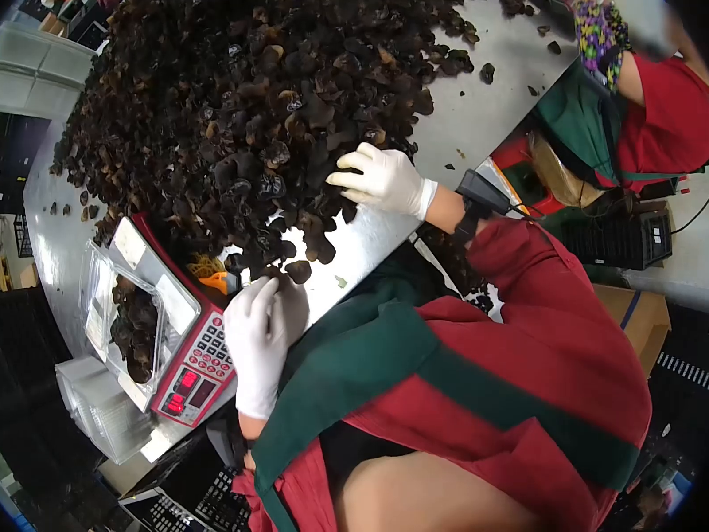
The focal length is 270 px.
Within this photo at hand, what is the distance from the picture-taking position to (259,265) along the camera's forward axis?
1.338 feet

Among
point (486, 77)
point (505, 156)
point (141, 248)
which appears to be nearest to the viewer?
point (141, 248)

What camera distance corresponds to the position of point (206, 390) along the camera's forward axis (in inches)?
15.28

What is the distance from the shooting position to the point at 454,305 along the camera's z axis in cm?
29.0

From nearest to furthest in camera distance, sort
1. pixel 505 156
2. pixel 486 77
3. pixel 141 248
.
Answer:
pixel 141 248 → pixel 486 77 → pixel 505 156

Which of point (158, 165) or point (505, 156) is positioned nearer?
point (158, 165)

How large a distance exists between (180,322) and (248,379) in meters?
0.13

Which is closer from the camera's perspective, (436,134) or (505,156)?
(436,134)

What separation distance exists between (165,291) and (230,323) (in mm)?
124

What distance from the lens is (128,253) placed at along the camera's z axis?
12.57 inches

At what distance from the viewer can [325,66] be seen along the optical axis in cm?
33.1

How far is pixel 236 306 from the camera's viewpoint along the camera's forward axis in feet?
0.99

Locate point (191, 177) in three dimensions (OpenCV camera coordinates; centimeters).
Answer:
(-27.8, -15.3, 39.0)

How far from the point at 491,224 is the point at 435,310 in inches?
5.43

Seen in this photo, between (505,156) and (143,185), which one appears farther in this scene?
(505,156)

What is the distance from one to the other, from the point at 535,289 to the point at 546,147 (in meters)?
0.64

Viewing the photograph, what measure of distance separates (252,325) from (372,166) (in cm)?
24.0

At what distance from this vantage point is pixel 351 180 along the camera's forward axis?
33.9cm

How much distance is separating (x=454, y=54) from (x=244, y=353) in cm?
60.8

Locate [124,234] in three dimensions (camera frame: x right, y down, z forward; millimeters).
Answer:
(-367, -49, 319)

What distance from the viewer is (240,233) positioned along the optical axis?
0.38 m

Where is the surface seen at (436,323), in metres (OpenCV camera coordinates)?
(0.073, 0.051, 0.231)

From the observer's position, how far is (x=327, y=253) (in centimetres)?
41.0
